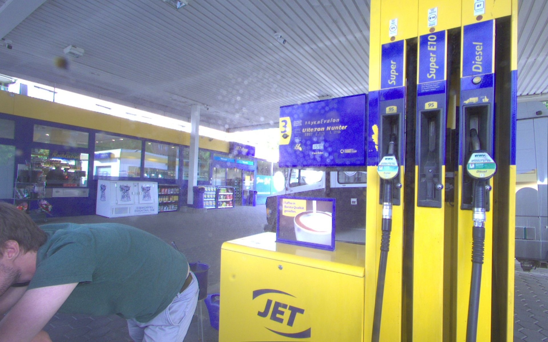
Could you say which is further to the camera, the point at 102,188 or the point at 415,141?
the point at 102,188

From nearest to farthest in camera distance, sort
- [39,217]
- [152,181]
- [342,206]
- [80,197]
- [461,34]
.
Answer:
[461,34]
[342,206]
[39,217]
[80,197]
[152,181]

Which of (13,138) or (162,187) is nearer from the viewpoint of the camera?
(13,138)

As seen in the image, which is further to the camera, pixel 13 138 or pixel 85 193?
pixel 85 193

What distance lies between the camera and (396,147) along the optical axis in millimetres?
1362

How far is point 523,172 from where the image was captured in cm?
117

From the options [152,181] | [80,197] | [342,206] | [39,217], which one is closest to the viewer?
[342,206]

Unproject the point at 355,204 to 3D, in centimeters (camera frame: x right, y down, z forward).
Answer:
(154, 51, 533)

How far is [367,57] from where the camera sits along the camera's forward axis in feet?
3.82

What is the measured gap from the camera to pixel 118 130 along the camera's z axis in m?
10.4

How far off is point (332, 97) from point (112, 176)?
10967 millimetres

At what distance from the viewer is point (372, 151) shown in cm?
117

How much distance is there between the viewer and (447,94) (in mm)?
1121

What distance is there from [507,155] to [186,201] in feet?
42.9

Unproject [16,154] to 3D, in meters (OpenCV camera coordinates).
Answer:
(-7.46, -0.60, 8.11)

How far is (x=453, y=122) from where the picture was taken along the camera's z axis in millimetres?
1265

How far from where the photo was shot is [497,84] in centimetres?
114

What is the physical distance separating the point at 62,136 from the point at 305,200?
11136 mm

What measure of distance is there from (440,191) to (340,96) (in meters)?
0.60

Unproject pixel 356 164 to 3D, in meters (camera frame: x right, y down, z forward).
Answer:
(0.43, -0.06, 1.46)

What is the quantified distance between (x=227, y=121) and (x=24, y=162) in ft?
30.0

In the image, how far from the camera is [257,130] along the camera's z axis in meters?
16.6

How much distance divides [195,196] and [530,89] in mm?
11955
